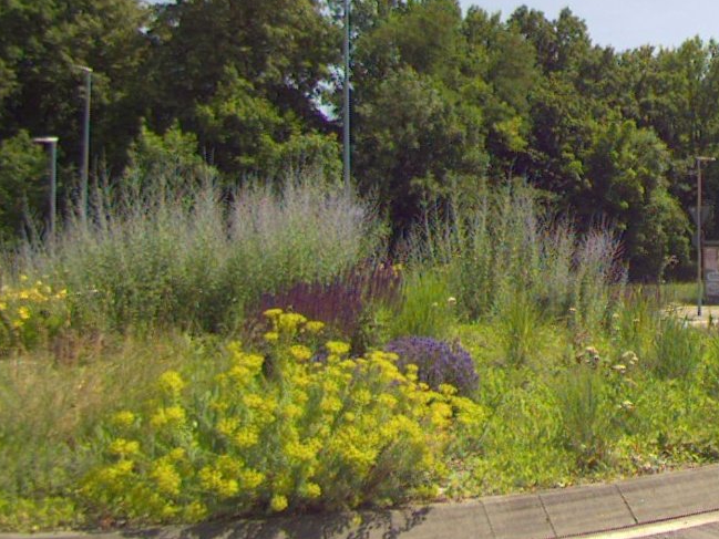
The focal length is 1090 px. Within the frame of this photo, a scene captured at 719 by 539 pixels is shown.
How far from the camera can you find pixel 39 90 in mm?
57181

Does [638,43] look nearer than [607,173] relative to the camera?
No

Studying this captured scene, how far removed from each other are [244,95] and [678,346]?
43190mm

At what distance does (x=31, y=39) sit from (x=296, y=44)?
13957 mm

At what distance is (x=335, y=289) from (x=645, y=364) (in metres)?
2.45

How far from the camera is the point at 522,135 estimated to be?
5873cm

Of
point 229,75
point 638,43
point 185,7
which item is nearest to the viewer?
point 229,75

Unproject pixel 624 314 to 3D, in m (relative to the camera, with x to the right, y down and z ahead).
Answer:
(2.65, 0.45, 10.72)

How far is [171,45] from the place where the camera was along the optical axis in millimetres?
53024

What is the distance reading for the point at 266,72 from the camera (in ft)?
170

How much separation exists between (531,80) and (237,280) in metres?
49.7

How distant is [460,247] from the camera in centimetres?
1148

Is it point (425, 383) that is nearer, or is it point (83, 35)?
point (425, 383)

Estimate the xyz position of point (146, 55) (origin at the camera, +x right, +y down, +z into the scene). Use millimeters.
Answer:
(-9316, -9367, 52127)

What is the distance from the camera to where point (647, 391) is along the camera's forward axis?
701 cm

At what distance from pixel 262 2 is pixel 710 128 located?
30.7 meters

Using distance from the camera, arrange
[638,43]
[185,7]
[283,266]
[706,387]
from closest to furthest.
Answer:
[706,387] → [283,266] → [185,7] → [638,43]

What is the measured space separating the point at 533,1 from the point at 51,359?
192ft

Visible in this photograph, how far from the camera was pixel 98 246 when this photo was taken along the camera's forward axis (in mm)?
9984

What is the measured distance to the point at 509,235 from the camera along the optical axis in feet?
38.5

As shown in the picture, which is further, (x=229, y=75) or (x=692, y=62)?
(x=692, y=62)

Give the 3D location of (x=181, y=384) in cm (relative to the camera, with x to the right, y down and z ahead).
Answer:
(-99, 64, 676)

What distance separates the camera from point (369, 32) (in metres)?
51.0
